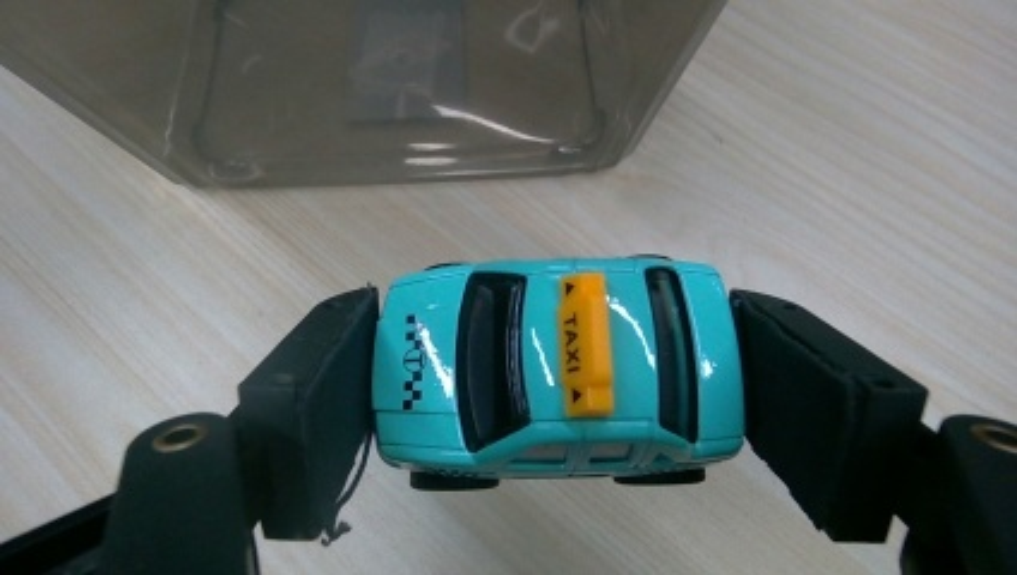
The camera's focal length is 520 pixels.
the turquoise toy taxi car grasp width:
34 mm
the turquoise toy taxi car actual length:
57 mm
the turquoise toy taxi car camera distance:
76 mm
